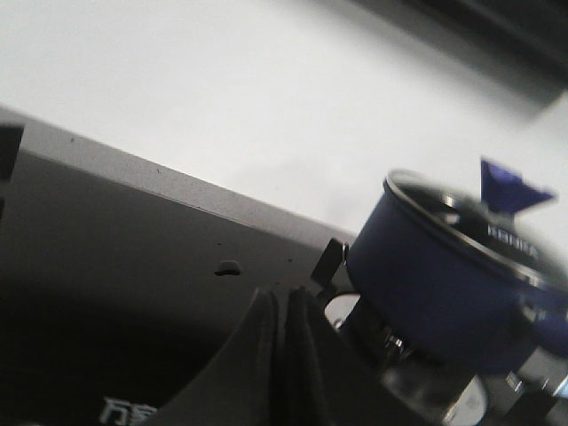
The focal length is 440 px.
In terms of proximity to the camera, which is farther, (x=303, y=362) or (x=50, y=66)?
(x=50, y=66)

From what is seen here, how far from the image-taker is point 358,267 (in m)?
0.352

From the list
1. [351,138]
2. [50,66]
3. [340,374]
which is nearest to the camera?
[340,374]

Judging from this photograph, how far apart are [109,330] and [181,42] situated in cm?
32.9

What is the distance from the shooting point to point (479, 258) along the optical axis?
278 millimetres

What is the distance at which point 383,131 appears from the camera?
0.576 m

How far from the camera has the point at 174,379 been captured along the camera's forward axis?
287mm

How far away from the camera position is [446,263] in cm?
29.1

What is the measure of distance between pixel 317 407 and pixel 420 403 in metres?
0.307

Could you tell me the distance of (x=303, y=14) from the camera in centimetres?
50.0

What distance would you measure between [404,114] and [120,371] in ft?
1.463

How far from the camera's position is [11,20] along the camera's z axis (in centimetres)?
46.2

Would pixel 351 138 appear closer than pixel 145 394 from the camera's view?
No

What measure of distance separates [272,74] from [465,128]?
0.889ft

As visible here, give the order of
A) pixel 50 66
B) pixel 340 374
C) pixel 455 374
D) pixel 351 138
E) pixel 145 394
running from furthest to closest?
1. pixel 351 138
2. pixel 50 66
3. pixel 455 374
4. pixel 145 394
5. pixel 340 374

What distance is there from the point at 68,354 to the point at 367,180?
1.418ft

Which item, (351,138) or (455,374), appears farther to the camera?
(351,138)

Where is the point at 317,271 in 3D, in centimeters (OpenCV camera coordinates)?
(3.3, 7.7, 44.4)

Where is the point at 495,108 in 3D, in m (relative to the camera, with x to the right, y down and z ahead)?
(0.279, -0.115, 0.583)

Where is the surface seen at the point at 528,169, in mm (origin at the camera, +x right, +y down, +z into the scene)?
(347, -38, 629)

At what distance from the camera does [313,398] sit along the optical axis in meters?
0.065

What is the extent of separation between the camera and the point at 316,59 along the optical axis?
0.523 metres

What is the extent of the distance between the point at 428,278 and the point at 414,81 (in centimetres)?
32.9
